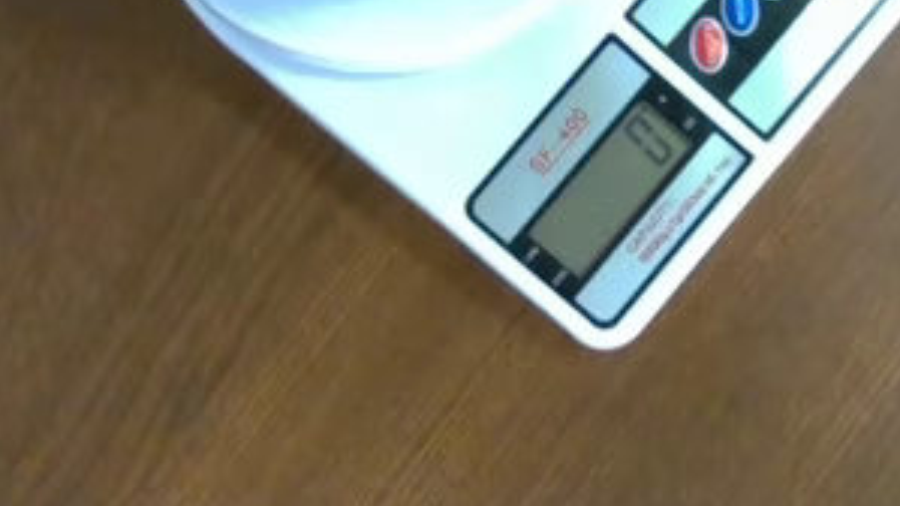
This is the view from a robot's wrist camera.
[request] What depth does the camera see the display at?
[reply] 28.5 cm
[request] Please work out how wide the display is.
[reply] 2.1 cm
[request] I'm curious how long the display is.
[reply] 5.2 cm
